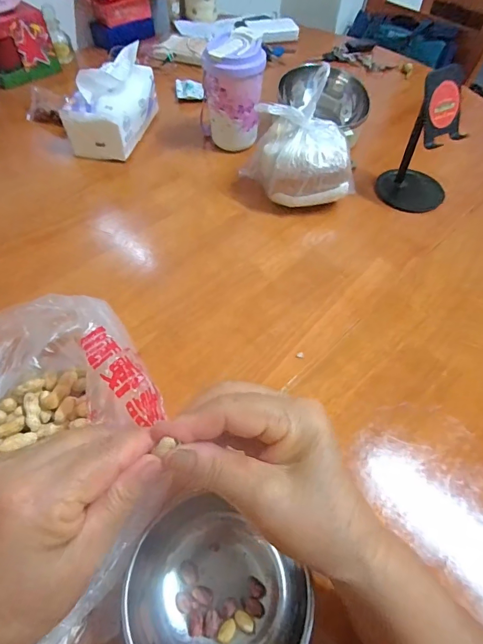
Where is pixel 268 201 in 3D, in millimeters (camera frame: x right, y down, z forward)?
(39, -174, 558)

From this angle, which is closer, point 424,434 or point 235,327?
point 424,434

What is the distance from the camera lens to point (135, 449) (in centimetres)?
20.8

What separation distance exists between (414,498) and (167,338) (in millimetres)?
277

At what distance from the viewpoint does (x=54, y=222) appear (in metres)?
0.523

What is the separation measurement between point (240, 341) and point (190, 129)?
475mm

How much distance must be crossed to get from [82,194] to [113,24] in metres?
0.565

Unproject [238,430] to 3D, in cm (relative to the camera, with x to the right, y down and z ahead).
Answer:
(-0.2, 5.7, 20.3)

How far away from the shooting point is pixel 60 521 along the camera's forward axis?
17.6 cm

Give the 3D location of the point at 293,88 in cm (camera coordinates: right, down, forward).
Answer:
(8.3, -37.1, 61.4)

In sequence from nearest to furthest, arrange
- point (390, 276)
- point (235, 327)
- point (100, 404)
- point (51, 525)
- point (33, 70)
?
1. point (51, 525)
2. point (100, 404)
3. point (235, 327)
4. point (390, 276)
5. point (33, 70)

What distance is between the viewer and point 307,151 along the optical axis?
0.492 m

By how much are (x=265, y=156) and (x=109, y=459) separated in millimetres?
440

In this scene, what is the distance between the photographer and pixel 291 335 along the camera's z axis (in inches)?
16.59

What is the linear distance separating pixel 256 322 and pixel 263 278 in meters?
0.065

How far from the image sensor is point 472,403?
37.9cm

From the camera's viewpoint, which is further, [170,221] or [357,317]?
[170,221]

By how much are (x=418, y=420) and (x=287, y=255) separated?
0.246 metres

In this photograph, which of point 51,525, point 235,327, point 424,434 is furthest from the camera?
point 235,327

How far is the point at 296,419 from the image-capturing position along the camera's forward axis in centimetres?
19.9

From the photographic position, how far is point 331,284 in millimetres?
467

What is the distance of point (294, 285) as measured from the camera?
463 millimetres

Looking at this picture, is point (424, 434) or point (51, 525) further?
point (424, 434)
